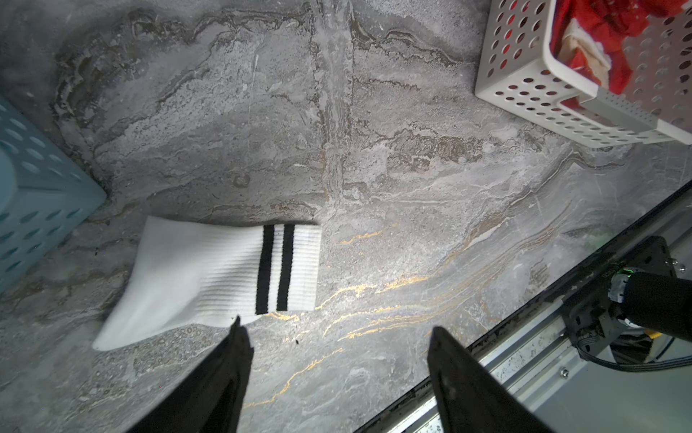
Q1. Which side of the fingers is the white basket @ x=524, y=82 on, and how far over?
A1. 0.17 metres to the right

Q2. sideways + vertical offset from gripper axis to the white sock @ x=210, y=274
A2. 0.11 metres to the left and 0.05 metres down

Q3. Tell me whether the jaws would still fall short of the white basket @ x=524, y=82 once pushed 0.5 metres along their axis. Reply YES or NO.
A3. NO

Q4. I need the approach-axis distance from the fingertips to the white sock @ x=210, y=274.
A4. 0.09 metres

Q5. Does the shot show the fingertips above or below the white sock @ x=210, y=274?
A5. below

